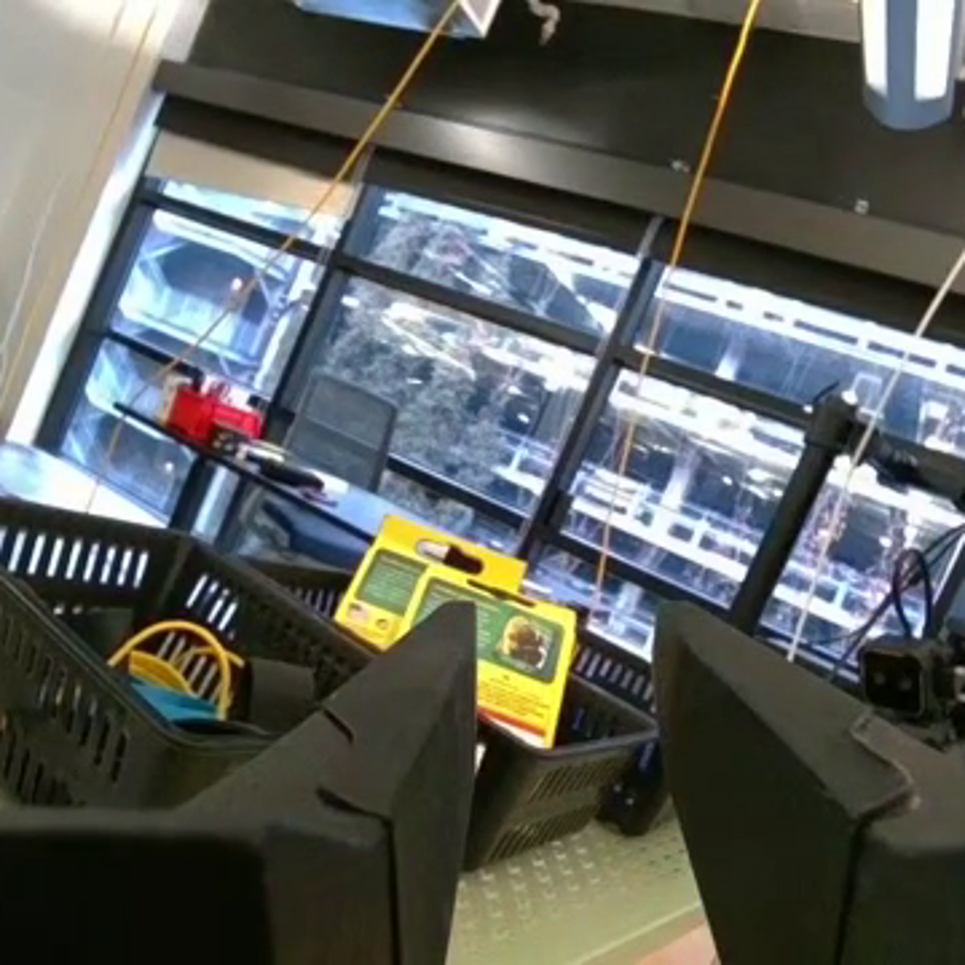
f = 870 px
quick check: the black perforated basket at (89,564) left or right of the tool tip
left
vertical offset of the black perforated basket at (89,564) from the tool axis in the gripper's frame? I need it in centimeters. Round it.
8 centimeters down
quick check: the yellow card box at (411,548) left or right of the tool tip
left
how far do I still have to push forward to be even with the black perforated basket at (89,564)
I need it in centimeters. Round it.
19 centimeters
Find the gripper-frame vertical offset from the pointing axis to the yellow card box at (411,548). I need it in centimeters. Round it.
10 centimeters down
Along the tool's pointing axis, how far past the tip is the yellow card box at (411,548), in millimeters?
265 millimeters
